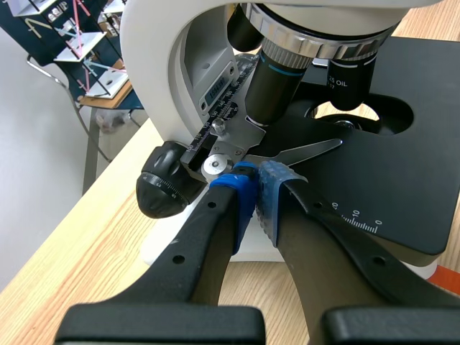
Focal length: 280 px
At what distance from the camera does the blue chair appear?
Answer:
97.6 centimeters
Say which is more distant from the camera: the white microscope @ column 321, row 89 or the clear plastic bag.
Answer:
the clear plastic bag
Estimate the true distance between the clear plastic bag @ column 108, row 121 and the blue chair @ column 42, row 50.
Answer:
82.3 centimeters
